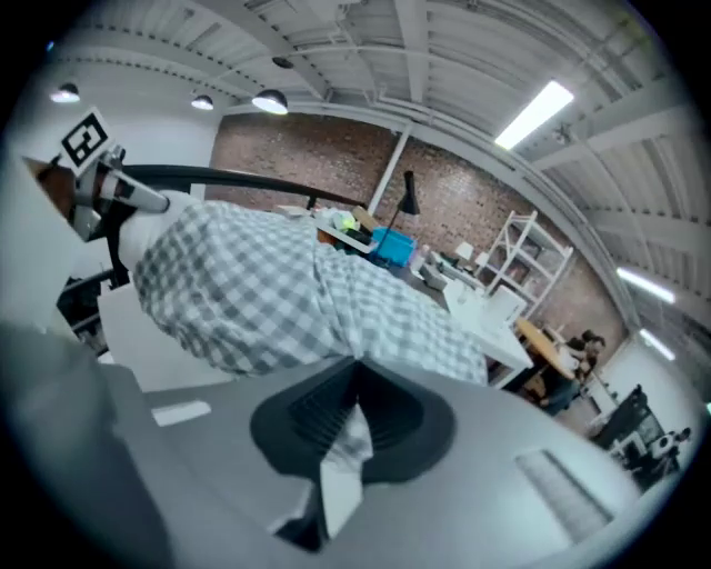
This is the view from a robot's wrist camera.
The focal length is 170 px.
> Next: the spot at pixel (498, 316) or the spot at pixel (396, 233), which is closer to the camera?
The spot at pixel (498, 316).
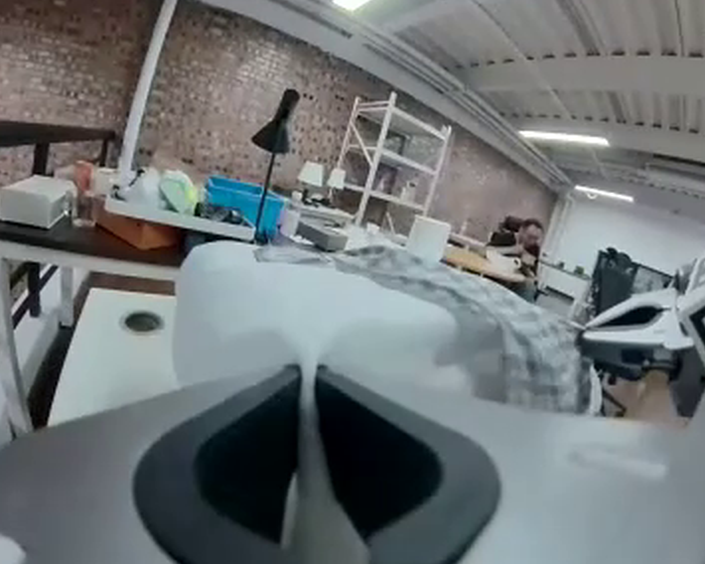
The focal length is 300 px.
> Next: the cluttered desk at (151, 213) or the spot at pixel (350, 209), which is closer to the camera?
The cluttered desk at (151, 213).
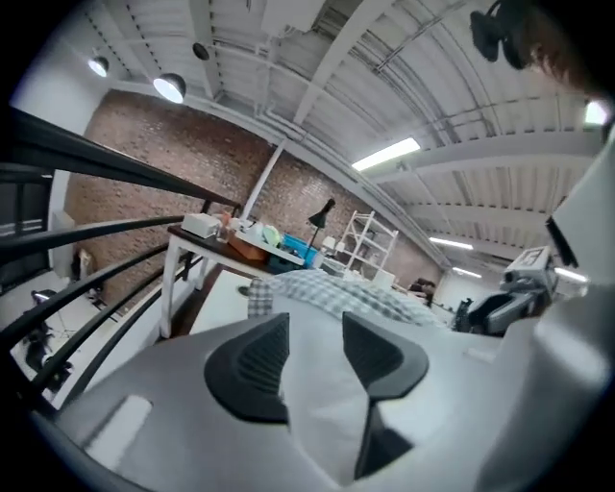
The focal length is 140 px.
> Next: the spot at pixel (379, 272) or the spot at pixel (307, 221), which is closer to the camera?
The spot at pixel (379, 272).
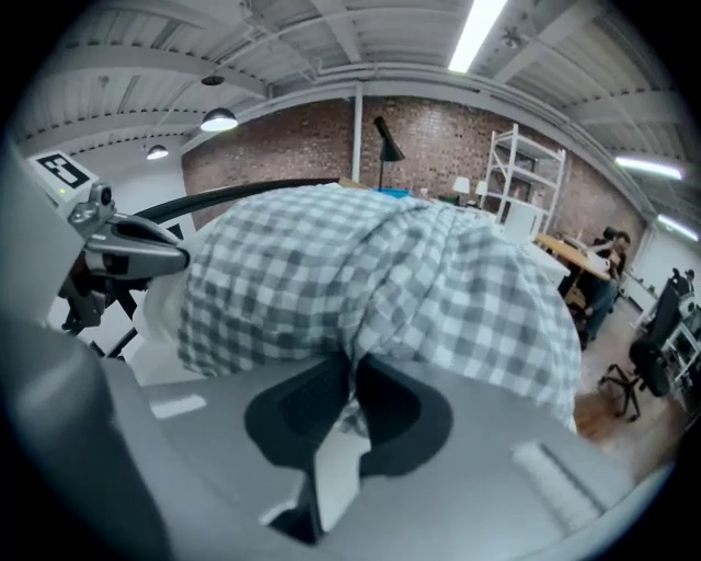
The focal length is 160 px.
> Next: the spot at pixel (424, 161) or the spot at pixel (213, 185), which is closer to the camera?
The spot at pixel (424, 161).
